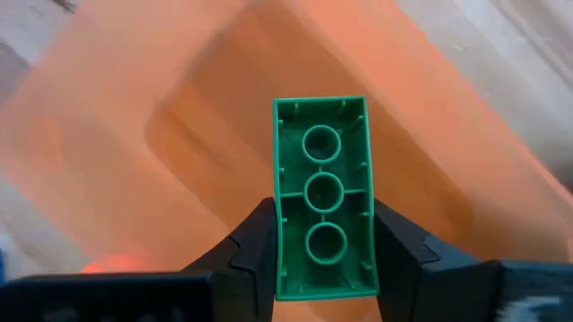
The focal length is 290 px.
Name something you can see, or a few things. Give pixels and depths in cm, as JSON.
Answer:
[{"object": "green block", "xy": [323, 234], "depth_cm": 9.4}]

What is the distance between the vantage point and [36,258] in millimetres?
181

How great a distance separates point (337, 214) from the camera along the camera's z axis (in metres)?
0.096

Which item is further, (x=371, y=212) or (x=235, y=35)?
(x=235, y=35)

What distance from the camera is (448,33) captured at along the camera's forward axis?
0.141 m

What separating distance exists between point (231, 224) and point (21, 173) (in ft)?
0.425

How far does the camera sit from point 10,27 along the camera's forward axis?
0.157m

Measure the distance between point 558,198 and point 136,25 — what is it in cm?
23.8

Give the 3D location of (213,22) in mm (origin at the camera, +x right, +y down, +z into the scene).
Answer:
(-40, -71, 148)

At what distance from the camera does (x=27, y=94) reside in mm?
163

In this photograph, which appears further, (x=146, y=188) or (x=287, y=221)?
(x=146, y=188)

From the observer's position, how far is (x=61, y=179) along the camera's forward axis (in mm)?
170

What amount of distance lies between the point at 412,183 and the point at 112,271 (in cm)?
18.5

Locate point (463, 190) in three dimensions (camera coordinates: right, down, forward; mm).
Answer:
(91, 15, 153)

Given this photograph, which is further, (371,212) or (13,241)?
(13,241)

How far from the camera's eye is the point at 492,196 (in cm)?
15.3

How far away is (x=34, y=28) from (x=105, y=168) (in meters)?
0.083

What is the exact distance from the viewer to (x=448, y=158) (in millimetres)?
151
